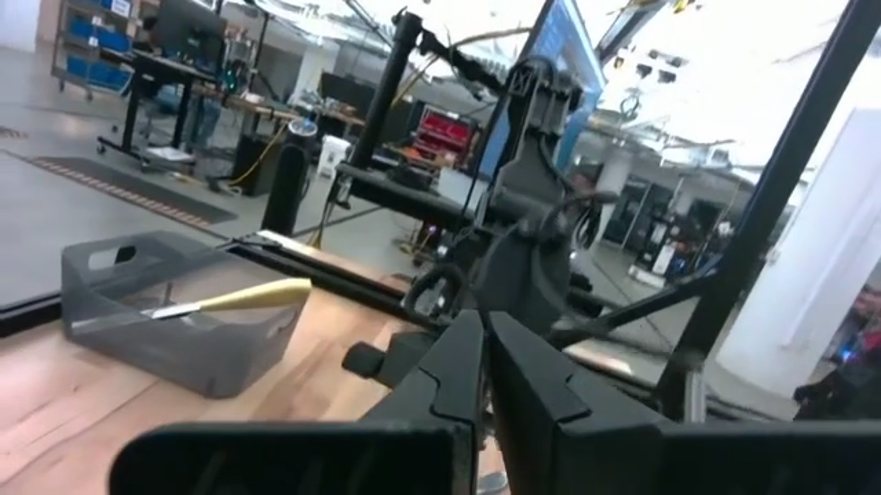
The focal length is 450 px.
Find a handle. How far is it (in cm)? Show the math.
Pixel: (280, 293)
Opposite edges: (203, 310), (310, 286)
Size in the image = sqrt((310 - 203)**2 + (310 - 286)**2) = 110 px
Physical size ~ 10.5 cm
Depth = focal length * physical size / size in the image = 450 * 10.5 / 110 = 43.0 cm
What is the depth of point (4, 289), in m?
1.81
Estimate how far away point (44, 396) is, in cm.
33.5
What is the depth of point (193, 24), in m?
3.97
